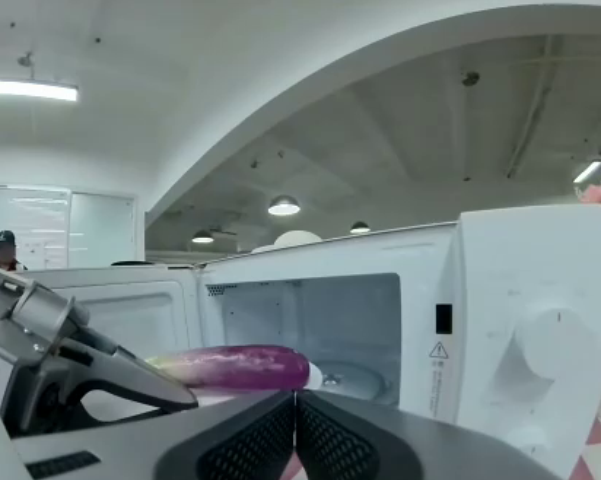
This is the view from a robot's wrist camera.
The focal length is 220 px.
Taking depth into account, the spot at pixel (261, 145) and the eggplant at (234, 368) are 390 centimeters apart.
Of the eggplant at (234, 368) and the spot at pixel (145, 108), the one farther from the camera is the spot at pixel (145, 108).
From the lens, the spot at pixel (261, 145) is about 361 centimeters away.
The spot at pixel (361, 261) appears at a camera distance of 18 centimeters.
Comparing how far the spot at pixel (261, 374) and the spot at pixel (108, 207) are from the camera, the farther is the spot at pixel (108, 207).
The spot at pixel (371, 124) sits 338 centimeters from the camera.
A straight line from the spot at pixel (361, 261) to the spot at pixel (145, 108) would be 369 centimeters long.
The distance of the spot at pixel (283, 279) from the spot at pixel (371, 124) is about 385 centimeters.
